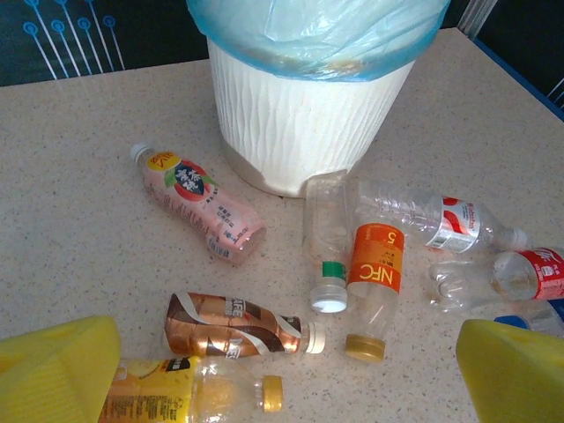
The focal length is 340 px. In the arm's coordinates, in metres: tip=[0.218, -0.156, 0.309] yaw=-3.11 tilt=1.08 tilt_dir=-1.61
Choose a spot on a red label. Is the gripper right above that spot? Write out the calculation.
Red label: pixel (547, 262)
Spot straight below the gripper: (246, 413)
Error right in the image ≈ 0.340 m
Error up in the image ≈ 0.157 m
Image right, in the arm's axes = (cos(yaw), sin(yaw)) = (cos(-3.11), sin(-3.11)) = (-1.000, -0.032)
Image up, in the arm's axes = (-sin(yaw), cos(yaw)) = (0.032, -1.000)
Move = error right × image right + error up × image up = 0.340 × (-1.000, -0.032) + 0.157 × (0.032, -1.000) = (-0.335, -0.168) m
New position = tip + move = (0.218, -0.156) + (-0.335, -0.168) = (-0.117, -0.324) m
Distance to move = √((-0.335)² + (-0.168)²) = 0.375 m
Lined up (within 0.02 m)? 0.375 ≥ 0.02, so no
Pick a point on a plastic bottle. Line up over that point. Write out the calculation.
Plastic bottle: pixel (177, 182)
Spot straight below the gripper: (246, 413)
Error right in the image ≈ -0.101 m
Error up in the image ≈ 0.233 m
Image right, in the arm's axes = (cos(yaw), sin(yaw)) = (cos(-3.11), sin(-3.11)) = (-1.000, -0.032)
Image up, in the arm's axes = (-sin(yaw), cos(yaw)) = (0.032, -1.000)
Move = error right × image right + error up × image up = -0.101 × (-1.000, -0.032) + 0.233 × (0.032, -1.000) = (0.108, -0.230) m
New position = tip + move = (0.218, -0.156) + (0.108, -0.230) = (0.326, -0.386) m
Distance to move = √(0.108² + (-0.230)²) = 0.254 m
Lined up already (within 0.02 m)? 0.254 ≥ 0.02, so no
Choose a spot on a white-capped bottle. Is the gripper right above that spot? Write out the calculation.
White-capped bottle: pixel (447, 224)
Spot straight below the gripper: (246, 413)
Error right in the image ≈ 0.231 m
Error up in the image ≈ 0.205 m
Image right, in the arm's axes = (cos(yaw), sin(yaw)) = (cos(-3.11), sin(-3.11)) = (-1.000, -0.032)
Image up, in the arm's axes = (-sin(yaw), cos(yaw)) = (0.032, -1.000)
Move = error right × image right + error up × image up = 0.231 × (-1.000, -0.032) + 0.205 × (0.032, -1.000) = (-0.224, -0.212) m
New position = tip + move = (0.218, -0.156) + (-0.224, -0.212) = (-0.006, -0.368) m
Distance to move = √((-0.224)² + (-0.212)²) = 0.308 m
Lined up (within 0.02 m)? 0.308 ≥ 0.02, so no
